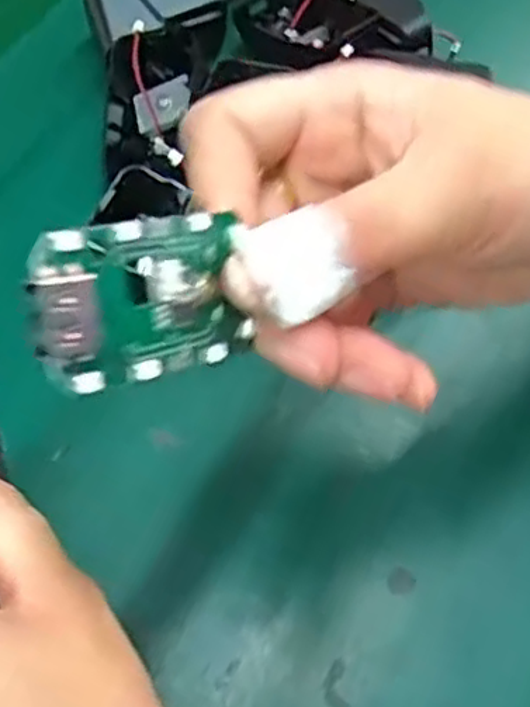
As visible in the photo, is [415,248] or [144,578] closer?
[415,248]

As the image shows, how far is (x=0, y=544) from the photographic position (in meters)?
0.18

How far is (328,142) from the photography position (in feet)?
0.66

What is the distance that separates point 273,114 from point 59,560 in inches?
4.54

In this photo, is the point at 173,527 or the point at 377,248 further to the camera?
the point at 173,527

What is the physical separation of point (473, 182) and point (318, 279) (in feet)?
0.14

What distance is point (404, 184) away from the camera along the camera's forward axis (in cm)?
18.4

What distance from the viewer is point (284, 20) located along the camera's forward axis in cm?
42.9

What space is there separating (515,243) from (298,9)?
0.27m

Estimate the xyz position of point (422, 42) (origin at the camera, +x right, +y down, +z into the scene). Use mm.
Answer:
(75, -147, 388)

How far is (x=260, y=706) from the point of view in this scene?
1.256ft

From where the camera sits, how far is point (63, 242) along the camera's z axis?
142 mm

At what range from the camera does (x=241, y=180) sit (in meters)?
0.19

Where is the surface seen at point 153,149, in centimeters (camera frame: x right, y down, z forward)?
(-5.0, -9.3, 37.8)

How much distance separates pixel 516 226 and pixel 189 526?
0.27 metres

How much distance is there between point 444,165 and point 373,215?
0.080ft

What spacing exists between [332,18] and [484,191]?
25.5 centimetres

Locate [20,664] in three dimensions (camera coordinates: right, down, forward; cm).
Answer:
(-4.8, 6.2, 16.2)

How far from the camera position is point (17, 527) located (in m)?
0.19

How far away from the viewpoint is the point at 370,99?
0.20 m
